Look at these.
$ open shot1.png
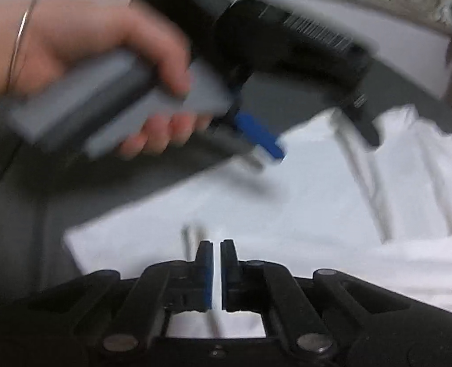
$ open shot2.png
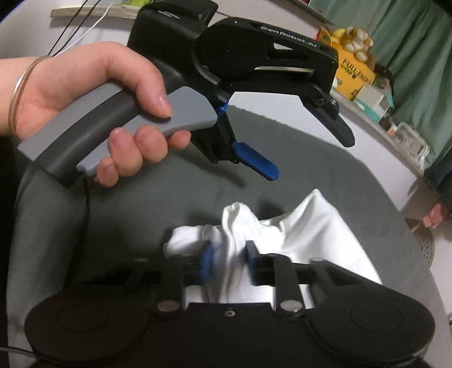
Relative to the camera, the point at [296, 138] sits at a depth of 49.8 centimeters.
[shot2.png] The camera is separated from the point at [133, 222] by 18.1 centimeters.
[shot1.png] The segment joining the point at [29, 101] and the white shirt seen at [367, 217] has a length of 32.0 centimeters.
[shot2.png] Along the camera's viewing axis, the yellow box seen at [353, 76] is 79.5 centimeters out.
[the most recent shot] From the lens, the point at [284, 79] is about 11.9 centimeters away.
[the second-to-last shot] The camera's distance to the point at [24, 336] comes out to 5.5 centimeters.
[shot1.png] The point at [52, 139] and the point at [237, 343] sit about 13.8 centimeters from each other.
